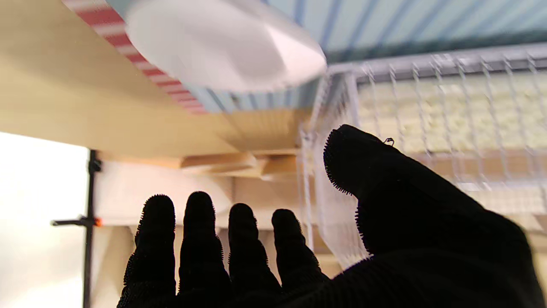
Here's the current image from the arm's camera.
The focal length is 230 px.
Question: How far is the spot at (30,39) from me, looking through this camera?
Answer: Looks like 13.6 centimetres.

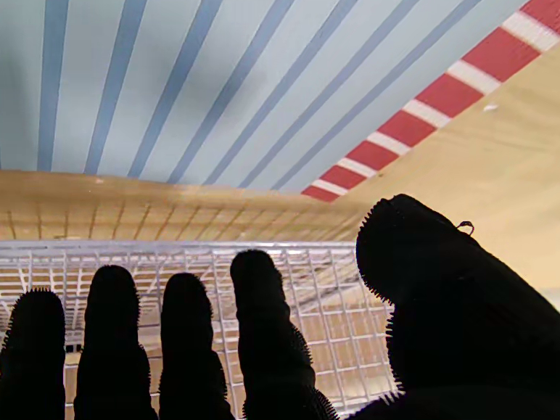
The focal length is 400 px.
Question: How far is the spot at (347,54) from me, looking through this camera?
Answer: Looks like 13.1 centimetres.

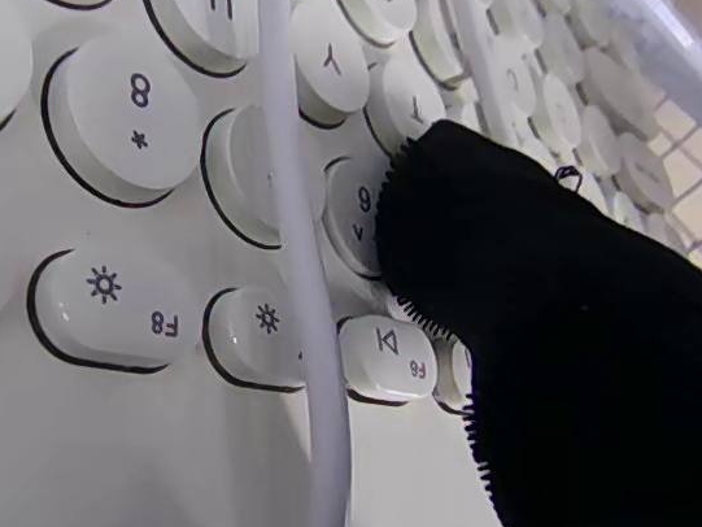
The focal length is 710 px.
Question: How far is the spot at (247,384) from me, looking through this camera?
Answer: Looks like 8.2 centimetres.

